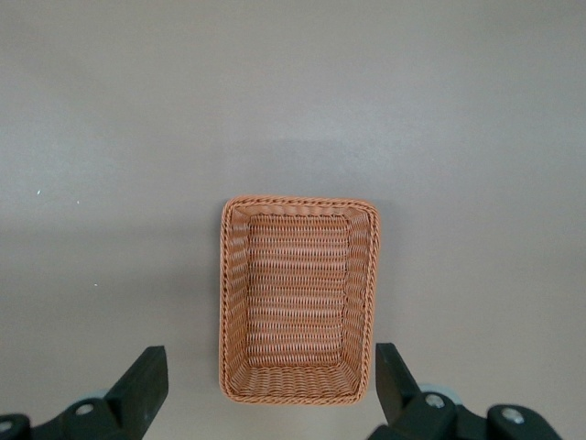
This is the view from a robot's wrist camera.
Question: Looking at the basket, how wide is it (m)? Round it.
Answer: 0.24 m or so.

